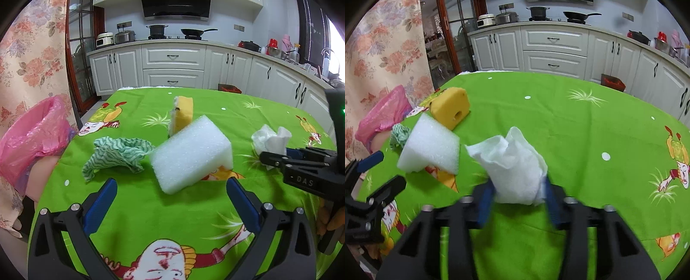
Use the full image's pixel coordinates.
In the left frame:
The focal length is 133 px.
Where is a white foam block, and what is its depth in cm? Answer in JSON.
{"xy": [192, 154], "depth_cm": 12.9}
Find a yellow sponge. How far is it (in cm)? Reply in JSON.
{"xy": [182, 114], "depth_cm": 17.3}
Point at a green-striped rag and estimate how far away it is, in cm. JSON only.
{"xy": [116, 155], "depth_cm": 14.2}
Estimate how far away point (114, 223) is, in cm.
11.4
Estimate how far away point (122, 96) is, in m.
0.345
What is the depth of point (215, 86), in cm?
148.0
